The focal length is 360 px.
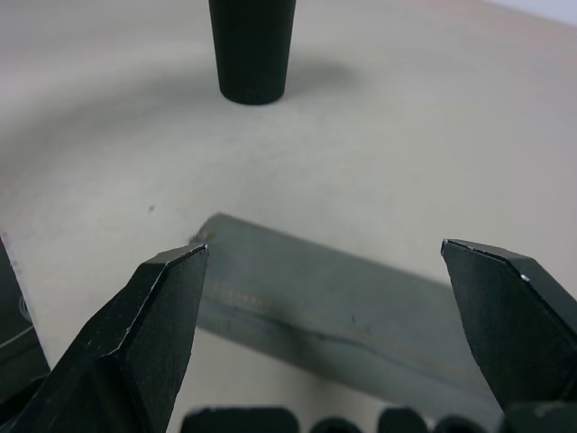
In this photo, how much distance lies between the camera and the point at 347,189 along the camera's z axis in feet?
0.745

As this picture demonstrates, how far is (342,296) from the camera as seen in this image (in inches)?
6.74

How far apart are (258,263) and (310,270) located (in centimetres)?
2.7

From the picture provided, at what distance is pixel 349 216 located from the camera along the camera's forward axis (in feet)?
0.693

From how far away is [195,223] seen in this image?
19.9 cm

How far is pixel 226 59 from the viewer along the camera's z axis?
0.898ft

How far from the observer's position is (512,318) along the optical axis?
73 mm

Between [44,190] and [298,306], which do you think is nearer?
[298,306]

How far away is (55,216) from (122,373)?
174 millimetres

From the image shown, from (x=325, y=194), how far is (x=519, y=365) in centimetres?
16.0

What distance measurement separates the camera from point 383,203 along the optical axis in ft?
0.723

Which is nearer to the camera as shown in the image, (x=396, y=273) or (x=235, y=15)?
(x=396, y=273)

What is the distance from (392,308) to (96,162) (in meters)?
0.201

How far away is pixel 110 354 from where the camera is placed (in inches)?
2.24

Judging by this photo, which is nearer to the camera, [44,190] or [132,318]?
[132,318]

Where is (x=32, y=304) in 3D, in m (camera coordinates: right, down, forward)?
(-0.117, 0.041, 0.163)

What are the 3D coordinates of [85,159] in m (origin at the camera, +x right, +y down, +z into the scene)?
(-0.132, -0.038, 0.234)
